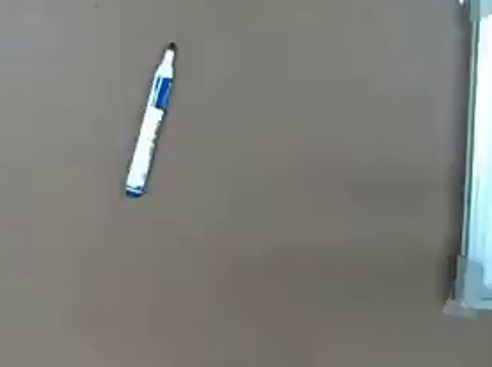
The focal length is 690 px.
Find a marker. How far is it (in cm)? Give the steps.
Location: (166, 73)
Opposite edges: (132, 195), (173, 44)
Apparent span = sqrt((173 - 132)**2 + (195 - 44)**2) = 156 px
True span ~ 13.5 cm
Distance from the camera = focal length * true span / apparent span = 690 * 13.5 / 156 = 59.7 cm
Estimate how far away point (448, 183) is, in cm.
60.1
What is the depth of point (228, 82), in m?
0.599
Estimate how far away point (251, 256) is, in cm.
61.5
